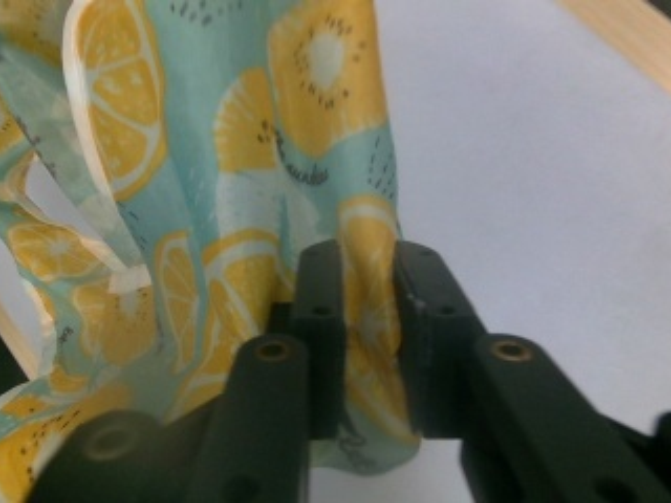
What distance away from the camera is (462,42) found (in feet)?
1.23

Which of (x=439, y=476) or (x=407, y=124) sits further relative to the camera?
(x=407, y=124)

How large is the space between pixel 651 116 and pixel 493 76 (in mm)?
122

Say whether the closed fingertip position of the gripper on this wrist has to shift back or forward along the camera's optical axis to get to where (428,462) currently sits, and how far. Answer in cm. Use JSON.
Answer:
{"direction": "forward", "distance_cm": 20.3}

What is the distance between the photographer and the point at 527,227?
34.3 cm

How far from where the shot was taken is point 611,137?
352 mm

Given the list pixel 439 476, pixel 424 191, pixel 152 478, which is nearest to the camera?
pixel 152 478

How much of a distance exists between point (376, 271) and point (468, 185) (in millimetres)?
282

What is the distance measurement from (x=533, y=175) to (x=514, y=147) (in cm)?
2.6

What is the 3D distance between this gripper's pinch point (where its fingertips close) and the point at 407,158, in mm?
265

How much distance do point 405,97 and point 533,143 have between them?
0.11 m

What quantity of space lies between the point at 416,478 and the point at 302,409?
0.29 metres

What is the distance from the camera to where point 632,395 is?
1.036ft

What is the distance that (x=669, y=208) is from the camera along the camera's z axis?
33.8 centimetres

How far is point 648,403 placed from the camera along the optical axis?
12.37 inches

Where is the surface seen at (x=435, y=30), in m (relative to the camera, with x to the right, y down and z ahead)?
(0.083, -0.184, 0.379)

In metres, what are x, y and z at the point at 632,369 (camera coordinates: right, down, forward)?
(0.206, 0.082, 0.319)

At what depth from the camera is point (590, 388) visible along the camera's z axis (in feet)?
1.04

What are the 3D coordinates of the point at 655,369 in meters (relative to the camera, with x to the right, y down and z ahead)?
(0.221, 0.082, 0.318)

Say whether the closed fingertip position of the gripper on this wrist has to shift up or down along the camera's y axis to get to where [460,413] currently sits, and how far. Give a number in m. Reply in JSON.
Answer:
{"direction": "down", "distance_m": 0.021}

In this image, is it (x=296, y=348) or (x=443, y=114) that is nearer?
(x=296, y=348)

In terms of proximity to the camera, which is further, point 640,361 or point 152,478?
point 640,361

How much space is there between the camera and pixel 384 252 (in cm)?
9.3

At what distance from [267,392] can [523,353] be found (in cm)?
3.8

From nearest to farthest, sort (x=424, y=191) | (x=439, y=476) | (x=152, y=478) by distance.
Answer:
(x=152, y=478)
(x=439, y=476)
(x=424, y=191)

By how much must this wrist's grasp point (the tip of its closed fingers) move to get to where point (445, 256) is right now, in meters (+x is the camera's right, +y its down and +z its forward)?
(0.076, -0.003, 0.231)

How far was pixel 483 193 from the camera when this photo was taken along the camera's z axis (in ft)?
1.15
